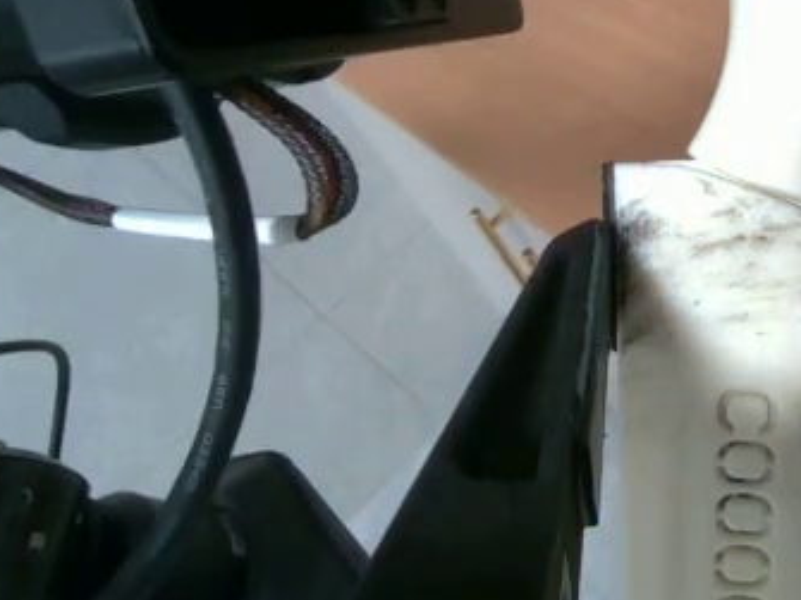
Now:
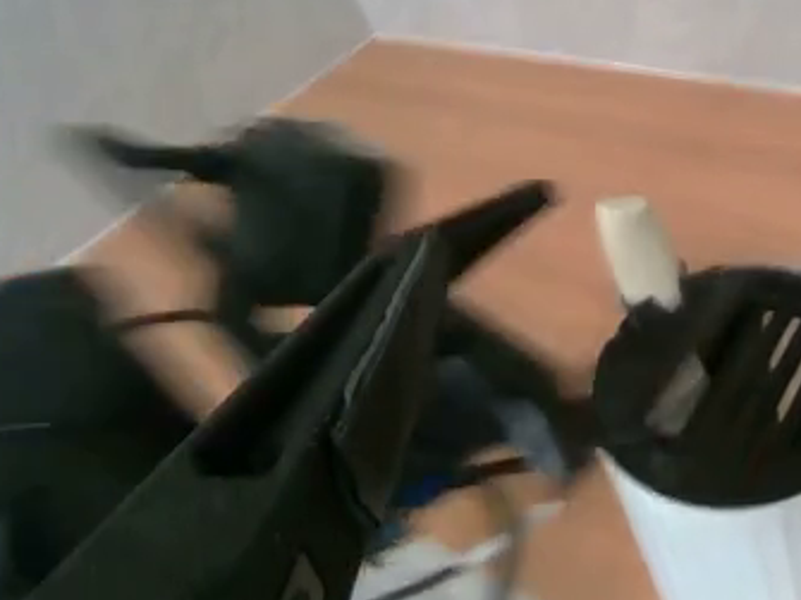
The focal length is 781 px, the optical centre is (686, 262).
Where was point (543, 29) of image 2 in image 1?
out of view
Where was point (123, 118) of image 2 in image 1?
out of view
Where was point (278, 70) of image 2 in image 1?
out of view
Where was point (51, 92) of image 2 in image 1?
out of view
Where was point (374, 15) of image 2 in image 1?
out of view
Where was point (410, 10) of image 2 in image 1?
out of view
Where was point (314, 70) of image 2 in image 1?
out of view
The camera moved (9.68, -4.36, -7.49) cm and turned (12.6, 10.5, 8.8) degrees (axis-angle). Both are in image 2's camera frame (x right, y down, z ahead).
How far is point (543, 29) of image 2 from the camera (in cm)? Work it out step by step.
Same point in image 1: out of view, so can't triangulate
Estimated depth ≈ 102.0 cm
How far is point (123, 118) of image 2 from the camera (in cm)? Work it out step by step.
Same point in image 1: out of view, so can't triangulate
Estimated depth ≈ 93.8 cm
